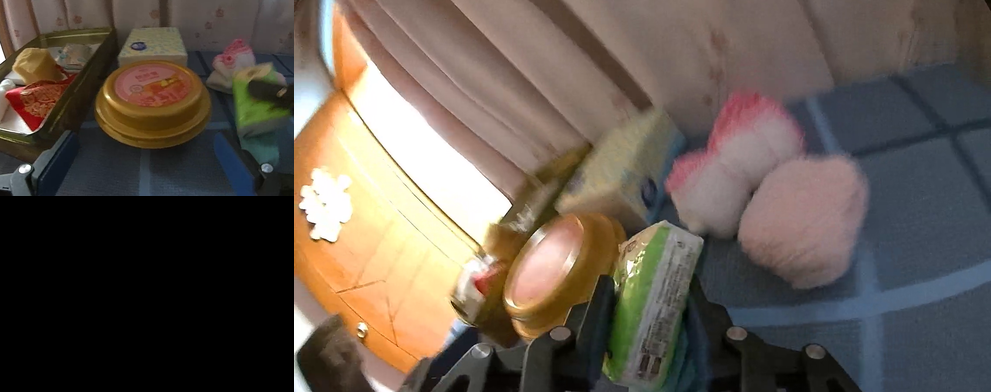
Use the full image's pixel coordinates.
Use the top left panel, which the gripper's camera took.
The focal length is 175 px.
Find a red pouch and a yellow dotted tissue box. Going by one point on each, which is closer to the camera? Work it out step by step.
Red pouch: at (39, 100), depth ≈ 16.7 cm
Yellow dotted tissue box: at (154, 49), depth ≈ 23.3 cm
Depths: 16.7 < 23.3
Closer: red pouch
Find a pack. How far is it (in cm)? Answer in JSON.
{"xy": [258, 105], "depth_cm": 12.3}
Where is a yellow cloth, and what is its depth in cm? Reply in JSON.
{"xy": [35, 65], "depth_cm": 19.0}
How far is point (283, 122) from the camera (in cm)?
10.7
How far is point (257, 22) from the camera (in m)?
0.310
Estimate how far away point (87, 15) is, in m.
0.323
